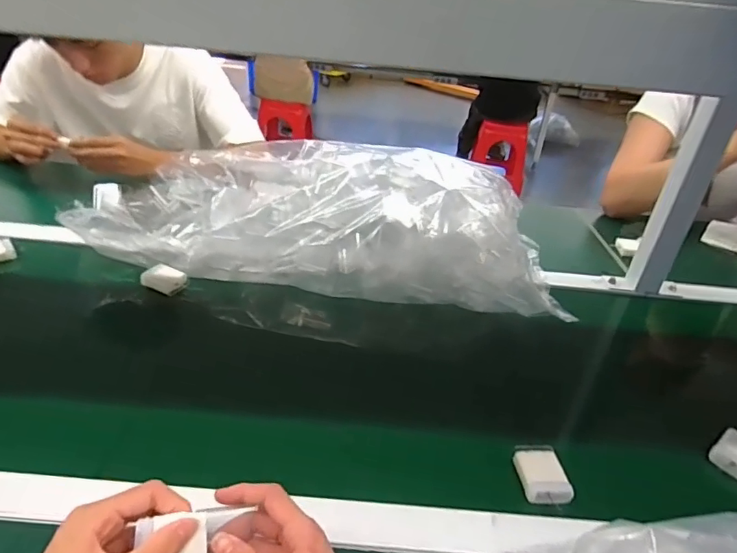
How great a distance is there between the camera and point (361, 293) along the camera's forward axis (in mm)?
718

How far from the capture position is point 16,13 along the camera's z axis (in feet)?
0.849

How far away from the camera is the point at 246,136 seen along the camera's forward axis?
1051 mm

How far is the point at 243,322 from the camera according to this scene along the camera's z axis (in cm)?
75.1

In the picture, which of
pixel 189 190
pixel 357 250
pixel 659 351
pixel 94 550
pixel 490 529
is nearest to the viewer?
pixel 94 550

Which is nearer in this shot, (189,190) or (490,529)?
(490,529)

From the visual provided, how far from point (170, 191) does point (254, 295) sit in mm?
248

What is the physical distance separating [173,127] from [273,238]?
0.542m

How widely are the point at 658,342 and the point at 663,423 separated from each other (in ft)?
0.632

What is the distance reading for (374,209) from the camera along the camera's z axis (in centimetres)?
70.4

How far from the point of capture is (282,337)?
75.7 centimetres

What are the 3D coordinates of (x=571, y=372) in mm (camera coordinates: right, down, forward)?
(373, 175, 914)

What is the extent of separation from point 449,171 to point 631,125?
503 mm

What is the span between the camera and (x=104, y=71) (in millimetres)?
921

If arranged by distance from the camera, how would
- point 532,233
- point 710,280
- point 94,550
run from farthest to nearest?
point 532,233 → point 710,280 → point 94,550

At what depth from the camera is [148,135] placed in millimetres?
1063

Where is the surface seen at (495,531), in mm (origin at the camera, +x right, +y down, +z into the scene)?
(111, 221, 433)

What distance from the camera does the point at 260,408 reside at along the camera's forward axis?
2.406ft

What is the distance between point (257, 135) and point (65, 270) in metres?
0.483

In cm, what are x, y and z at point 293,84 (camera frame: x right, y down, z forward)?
(-40.9, -104.5, 271.8)

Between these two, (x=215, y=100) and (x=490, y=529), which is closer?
(x=490, y=529)

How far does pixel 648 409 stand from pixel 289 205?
1.037 meters

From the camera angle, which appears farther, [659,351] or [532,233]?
[532,233]
